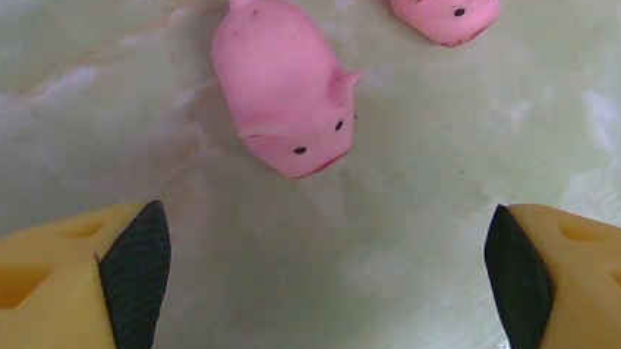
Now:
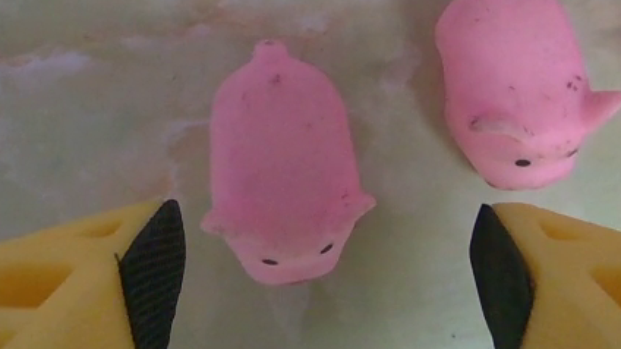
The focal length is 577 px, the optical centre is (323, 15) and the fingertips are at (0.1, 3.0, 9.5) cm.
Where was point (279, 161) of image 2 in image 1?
[279, 70]
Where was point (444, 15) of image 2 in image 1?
out of view
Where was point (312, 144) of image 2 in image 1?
[300, 49]
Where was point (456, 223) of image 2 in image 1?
[429, 89]
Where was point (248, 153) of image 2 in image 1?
[253, 72]
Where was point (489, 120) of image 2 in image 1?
out of view
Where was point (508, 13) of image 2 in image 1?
out of view
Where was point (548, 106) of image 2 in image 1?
out of view
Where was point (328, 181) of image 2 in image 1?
[321, 72]
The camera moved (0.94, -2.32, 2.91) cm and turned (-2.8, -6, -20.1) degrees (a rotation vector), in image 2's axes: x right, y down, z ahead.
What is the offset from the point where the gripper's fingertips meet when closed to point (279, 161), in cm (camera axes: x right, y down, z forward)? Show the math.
Match in image 1: (279, 70)
Lens distortion: small
With the camera's turn undone = (279, 70) rotated by (2.8, 6, 20.1) degrees = (327, 34)
Shift in y = 34 - 161 = -127 px
Pixels from centre = 34 - 15 = 19 px
Depth = (focal length * move down - pixels from centre * move ahead) / shift = (577 * (-2.32) - 19 * 2.91) / (-127) = (-1338.64 - 55.29) / (-127) = -1393.93 / (-127) = 11.0 cm
Right of the camera = (x - centre x) * depth / focal length = (279 - 323) * 11.0 / 577 = -0.8 cm
Down from the camera = (y - centre y) * depth / focal length = (161 - 15) * 11.0 / 577 = 2.8 cm
Offset = (right, down, depth) - fingertips = (-0.8, 2.8, 11.0) - (0.1, 3.0, 9.5) = (-0.9, -0.2, 1.5) cm
Is that point where the fingertips would close? maybe
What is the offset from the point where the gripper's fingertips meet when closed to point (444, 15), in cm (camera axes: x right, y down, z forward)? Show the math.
Match in image 1: out of view, so can't triangulate
Estimated depth ≈ 13.2 cm
Right of the camera = (x - centre x) * depth / focal length = (444 - 323) * 13.2 / 577 = 2.8 cm
Down from the camera = (y - centre y) * depth / focal length = (15 - 15) * 13.2 / 577 = 0.0 cm
Offset = (right, down, depth) - fingertips = (2.8, 0.0, 13.2) - (0.1, 3.0, 9.5) = (2.7, -3.0, 3.7) cm
Is that point where the fingertips would close? no
